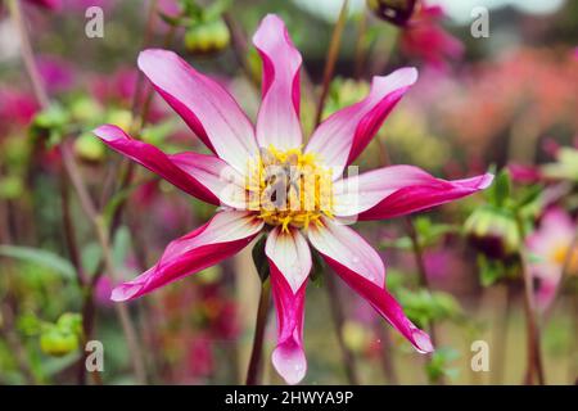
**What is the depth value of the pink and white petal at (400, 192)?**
31.7 centimeters

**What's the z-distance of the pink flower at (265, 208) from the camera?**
33.5 centimeters

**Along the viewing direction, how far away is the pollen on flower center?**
34.4 centimeters

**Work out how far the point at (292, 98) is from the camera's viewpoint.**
33.2 centimeters

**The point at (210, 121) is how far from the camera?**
32.5 centimeters

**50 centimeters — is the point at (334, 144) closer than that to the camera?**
yes

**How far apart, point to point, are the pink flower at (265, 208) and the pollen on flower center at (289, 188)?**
1.3 centimeters

